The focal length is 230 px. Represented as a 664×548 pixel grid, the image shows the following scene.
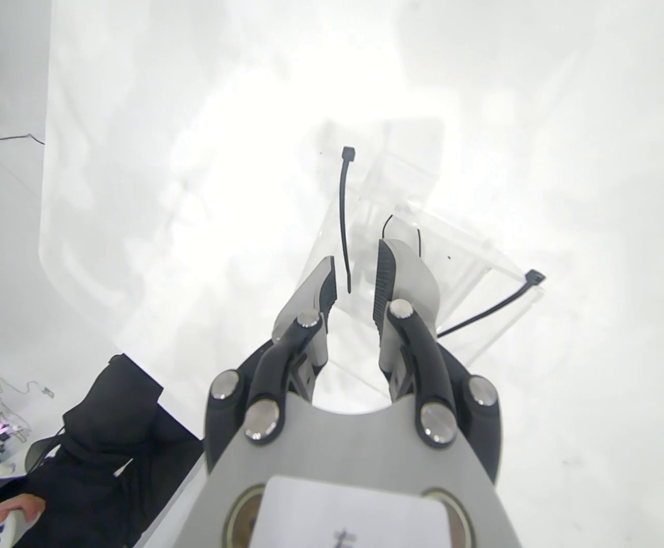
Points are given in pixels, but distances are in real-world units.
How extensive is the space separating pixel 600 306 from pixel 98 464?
1.120 metres

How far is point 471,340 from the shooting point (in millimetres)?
149

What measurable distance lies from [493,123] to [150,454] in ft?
3.869

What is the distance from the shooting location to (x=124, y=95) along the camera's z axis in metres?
0.157

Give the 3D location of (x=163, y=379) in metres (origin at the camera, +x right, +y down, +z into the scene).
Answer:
(-0.214, 0.139, 0.262)

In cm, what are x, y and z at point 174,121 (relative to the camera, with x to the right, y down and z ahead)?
(-11.8, -9.0, 15.4)

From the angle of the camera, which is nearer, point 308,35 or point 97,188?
point 308,35

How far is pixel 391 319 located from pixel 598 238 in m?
0.117

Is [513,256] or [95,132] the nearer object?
[513,256]

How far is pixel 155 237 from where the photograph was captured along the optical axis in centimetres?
19.3

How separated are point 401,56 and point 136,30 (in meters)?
0.164

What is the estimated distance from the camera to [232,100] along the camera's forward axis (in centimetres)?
14.0

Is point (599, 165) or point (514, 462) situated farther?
point (514, 462)

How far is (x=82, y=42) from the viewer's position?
0.151 m

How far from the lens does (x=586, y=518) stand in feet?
0.556

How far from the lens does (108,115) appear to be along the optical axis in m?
0.165

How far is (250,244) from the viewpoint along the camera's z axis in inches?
6.72

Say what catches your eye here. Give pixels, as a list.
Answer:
- clear plastic holder [466, 248]
- black zip tie [343, 218]
